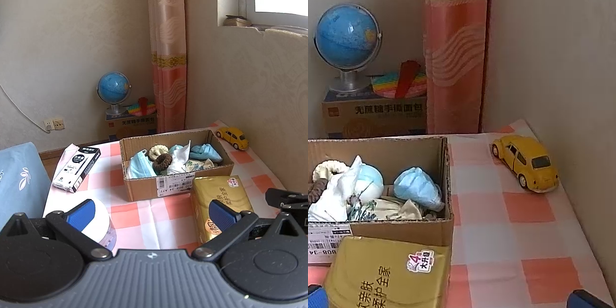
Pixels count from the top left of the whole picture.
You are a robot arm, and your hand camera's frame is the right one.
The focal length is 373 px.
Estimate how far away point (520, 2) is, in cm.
58.8
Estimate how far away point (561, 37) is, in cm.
44.0
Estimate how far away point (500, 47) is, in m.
0.754
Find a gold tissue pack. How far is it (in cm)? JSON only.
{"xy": [387, 307], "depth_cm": 25.8}
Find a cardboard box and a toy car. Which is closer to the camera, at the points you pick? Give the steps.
Cardboard box: at (342, 232), depth ≈ 32.5 cm
Toy car: at (526, 162), depth ≈ 45.6 cm
Comparison: 32.5 < 45.6
Answer: cardboard box
